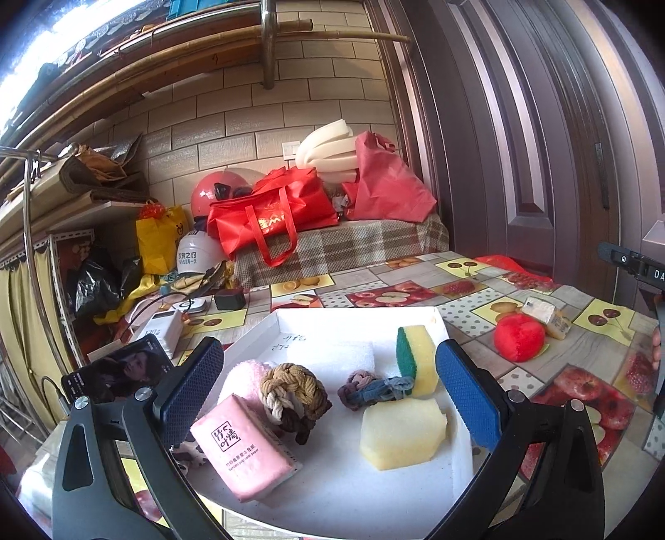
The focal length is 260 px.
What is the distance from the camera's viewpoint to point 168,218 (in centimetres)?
83.3

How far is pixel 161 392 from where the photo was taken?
6.5cm

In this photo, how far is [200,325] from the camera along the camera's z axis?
18.76 inches

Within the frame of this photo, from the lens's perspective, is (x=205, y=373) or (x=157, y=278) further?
(x=157, y=278)

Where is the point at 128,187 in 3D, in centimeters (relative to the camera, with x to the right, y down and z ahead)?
(-85.5, -36.1, 80.2)

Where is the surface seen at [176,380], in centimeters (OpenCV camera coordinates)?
(-5.3, 3.8, 7.2)

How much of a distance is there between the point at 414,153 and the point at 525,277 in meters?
0.717

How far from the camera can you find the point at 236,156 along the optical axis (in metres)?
1.013

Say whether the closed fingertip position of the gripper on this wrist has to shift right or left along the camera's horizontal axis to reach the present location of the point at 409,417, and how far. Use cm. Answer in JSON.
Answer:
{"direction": "right", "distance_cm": 6.3}

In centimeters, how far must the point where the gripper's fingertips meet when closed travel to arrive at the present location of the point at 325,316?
24.9

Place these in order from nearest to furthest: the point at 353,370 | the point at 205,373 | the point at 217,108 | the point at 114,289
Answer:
1. the point at 205,373
2. the point at 353,370
3. the point at 114,289
4. the point at 217,108

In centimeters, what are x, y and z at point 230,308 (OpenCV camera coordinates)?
(-22.4, 8.4, 55.0)

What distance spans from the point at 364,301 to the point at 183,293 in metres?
0.624

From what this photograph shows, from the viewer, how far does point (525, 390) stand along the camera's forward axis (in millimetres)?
185

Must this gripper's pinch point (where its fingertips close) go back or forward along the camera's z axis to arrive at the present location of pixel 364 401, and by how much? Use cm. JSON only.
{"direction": "forward", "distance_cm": 6.7}

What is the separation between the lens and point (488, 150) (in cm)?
75.6

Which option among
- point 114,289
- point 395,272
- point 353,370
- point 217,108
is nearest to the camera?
point 353,370

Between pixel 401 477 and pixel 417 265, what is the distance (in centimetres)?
58.2

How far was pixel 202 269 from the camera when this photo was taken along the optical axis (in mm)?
838

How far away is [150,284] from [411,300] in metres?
0.862

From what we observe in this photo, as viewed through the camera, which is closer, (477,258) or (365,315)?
(365,315)

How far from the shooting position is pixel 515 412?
54 millimetres

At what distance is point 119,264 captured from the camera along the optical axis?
34.14 inches

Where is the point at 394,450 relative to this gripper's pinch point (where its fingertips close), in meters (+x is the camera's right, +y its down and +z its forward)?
(0.047, 0.092, 0.014)

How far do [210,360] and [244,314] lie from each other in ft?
1.461

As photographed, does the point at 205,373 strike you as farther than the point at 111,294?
No

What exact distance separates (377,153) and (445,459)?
0.840 metres
